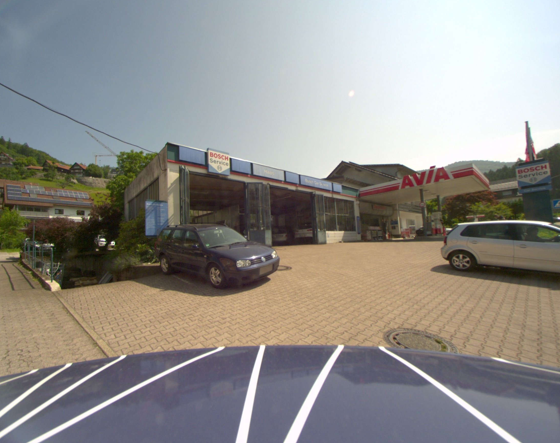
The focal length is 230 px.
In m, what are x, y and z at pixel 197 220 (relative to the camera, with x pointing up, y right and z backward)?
(0.06, -6.63, -18.02)

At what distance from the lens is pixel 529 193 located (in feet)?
45.6

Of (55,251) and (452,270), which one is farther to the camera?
(55,251)

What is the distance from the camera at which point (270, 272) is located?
219 inches

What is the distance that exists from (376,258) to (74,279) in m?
17.3

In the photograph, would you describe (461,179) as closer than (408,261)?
No

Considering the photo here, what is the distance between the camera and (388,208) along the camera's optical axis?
85.8 ft

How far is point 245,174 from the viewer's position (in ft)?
41.8

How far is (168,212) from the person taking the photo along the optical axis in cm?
980

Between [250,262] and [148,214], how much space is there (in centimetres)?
629

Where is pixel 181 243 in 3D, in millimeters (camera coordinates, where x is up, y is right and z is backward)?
(-591, -2696, -6059)

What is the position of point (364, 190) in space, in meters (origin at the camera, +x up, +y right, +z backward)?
(2.75, 7.39, -21.45)

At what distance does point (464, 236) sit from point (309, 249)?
24.8ft

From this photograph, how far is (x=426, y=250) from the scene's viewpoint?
476 inches

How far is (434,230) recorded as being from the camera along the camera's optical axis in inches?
780

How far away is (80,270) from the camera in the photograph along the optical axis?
14.3 metres

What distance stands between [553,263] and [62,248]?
72.9 feet

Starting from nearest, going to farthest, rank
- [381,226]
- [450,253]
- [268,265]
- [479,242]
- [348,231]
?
[268,265], [479,242], [450,253], [348,231], [381,226]

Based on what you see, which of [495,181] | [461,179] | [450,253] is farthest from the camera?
[495,181]

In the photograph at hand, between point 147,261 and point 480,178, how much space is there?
72.7 feet

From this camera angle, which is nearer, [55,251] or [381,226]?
[55,251]

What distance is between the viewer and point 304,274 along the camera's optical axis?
7.10 metres

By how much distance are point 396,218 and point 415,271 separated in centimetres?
2142
